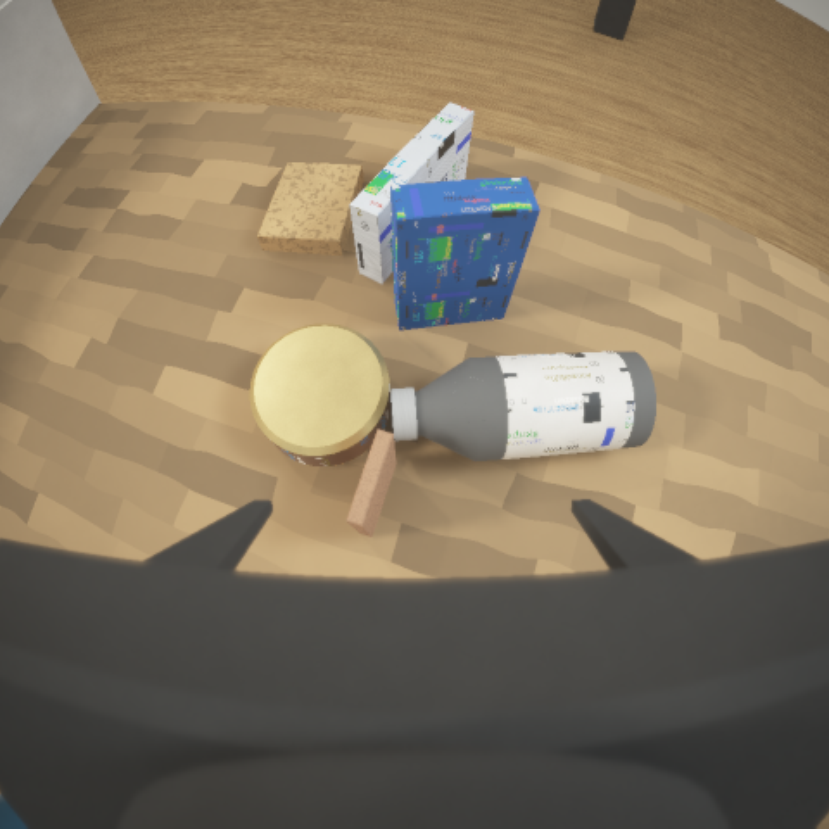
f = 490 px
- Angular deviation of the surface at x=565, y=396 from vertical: 78 deg
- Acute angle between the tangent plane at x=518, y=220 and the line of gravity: 1 deg
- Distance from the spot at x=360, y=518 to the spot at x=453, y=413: 7.6 centimetres
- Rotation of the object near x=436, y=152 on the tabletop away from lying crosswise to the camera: 60 deg
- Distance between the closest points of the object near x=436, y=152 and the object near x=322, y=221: 2.0 centimetres
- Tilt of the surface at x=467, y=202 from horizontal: 1 deg
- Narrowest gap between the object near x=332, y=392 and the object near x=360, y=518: 1.1 centimetres
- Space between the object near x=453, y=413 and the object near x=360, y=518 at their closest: 0.6 centimetres
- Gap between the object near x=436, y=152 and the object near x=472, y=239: 1.7 centimetres
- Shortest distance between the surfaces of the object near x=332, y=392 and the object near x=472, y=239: 2.9 centimetres
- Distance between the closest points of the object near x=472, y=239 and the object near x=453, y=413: 4.3 centimetres
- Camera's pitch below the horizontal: 71 deg
